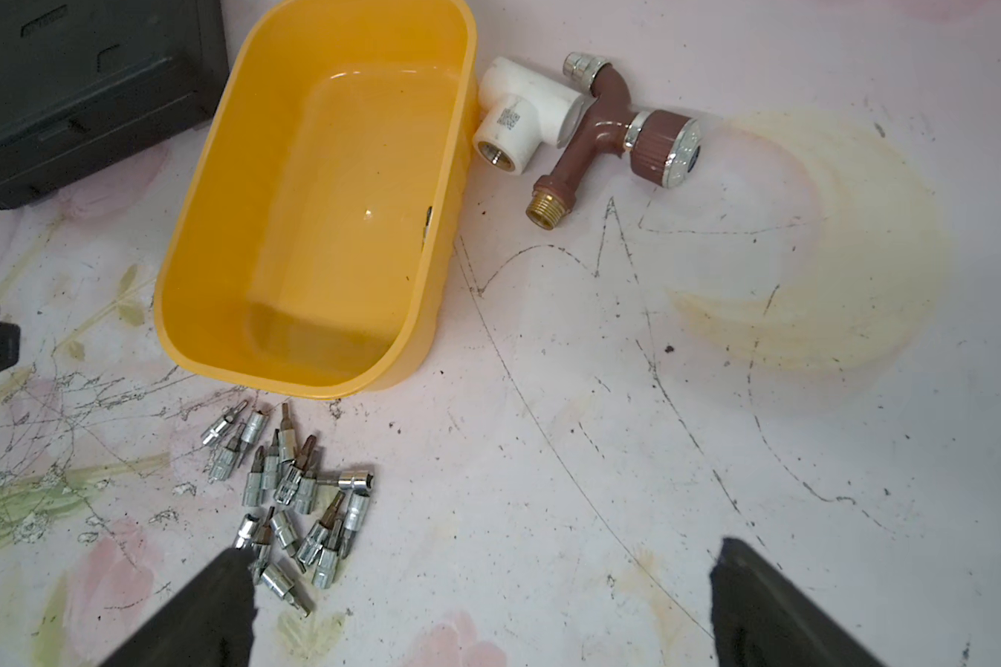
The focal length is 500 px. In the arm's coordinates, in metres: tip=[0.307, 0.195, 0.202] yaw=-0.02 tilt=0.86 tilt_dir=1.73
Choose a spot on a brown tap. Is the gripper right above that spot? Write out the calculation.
Brown tap: at (659, 138)
Where the gripper would land: (549, 523)
Gap right in the image ≈ 0.071 m
Gap up in the image ≈ 0.186 m
Image right, in the arm's axes = (cos(yaw), sin(yaw)) = (cos(-0.02), sin(-0.02)) = (1.000, -0.020)
Image up, in the arm's axes = (-sin(yaw), cos(yaw)) = (0.020, 1.000)
Move = gap right * image right + gap up * image up = 0.071 * (1.000, -0.020) + 0.186 * (0.020, 1.000) = (0.075, 0.185) m
Goal = tip + move = (0.307, 0.195) + (0.075, 0.185) = (0.382, 0.380) m
Length of the move = sqrt(0.075^2 + 0.185^2) = 0.200 m
Lined up (within 0.02 m)? 0.200 >= 0.02, so no
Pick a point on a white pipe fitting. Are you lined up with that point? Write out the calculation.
White pipe fitting: at (536, 107)
Where the gripper would land: (549, 523)
Gap right in the image ≈ 0.004 m
Gap up in the image ≈ 0.219 m
Image right, in the arm's axes = (cos(yaw), sin(yaw)) = (cos(-0.02), sin(-0.02)) = (1.000, -0.020)
Image up, in the arm's axes = (-sin(yaw), cos(yaw)) = (0.020, 1.000)
Move = gap right * image right + gap up * image up = 0.004 * (1.000, -0.020) + 0.219 * (0.020, 1.000) = (0.008, 0.219) m
Goal = tip + move = (0.307, 0.195) + (0.008, 0.219) = (0.315, 0.414) m
Length of the move = sqrt(0.008^2 + 0.219^2) = 0.219 m
Lined up (within 0.02 m)? 0.219 >= 0.02, so no
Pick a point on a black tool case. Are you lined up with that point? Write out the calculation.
Black tool case: at (79, 64)
Where the gripper would land: (549, 523)
Gap right in the image ≈ -0.326 m
Gap up in the image ≈ 0.284 m
Image right, in the arm's axes = (cos(yaw), sin(yaw)) = (cos(-0.02), sin(-0.02)) = (1.000, -0.020)
Image up, in the arm's axes = (-sin(yaw), cos(yaw)) = (0.020, 1.000)
Move = gap right * image right + gap up * image up = -0.326 * (1.000, -0.020) + 0.284 * (0.020, 1.000) = (-0.320, 0.291) m
Goal = tip + move = (0.307, 0.195) + (-0.320, 0.291) = (-0.013, 0.486) m
Length of the move = sqrt((-0.320)^2 + 0.291^2) = 0.433 m
Lined up (within 0.02 m)? 0.433 >= 0.02, so no
